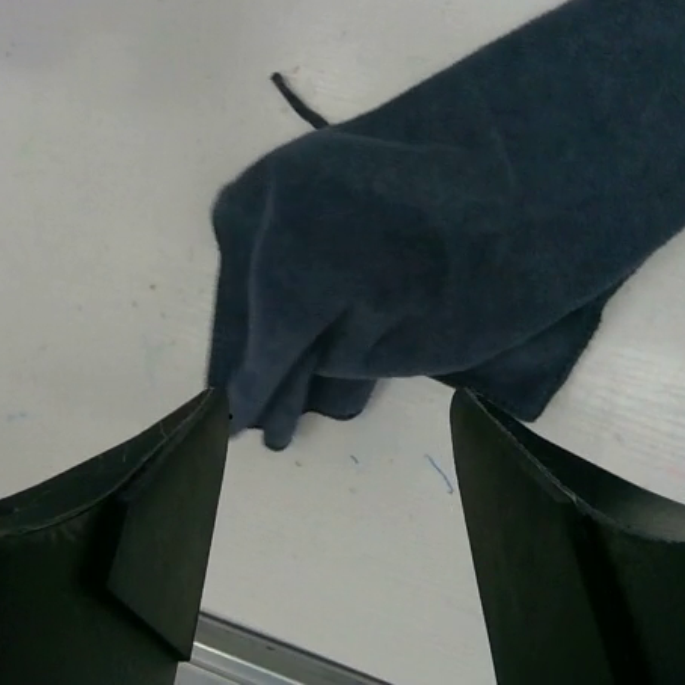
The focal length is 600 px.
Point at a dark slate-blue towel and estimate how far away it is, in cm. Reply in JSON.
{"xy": [447, 236], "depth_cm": 26.6}
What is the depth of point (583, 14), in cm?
23.7
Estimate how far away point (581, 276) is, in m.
0.256
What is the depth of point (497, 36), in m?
0.249
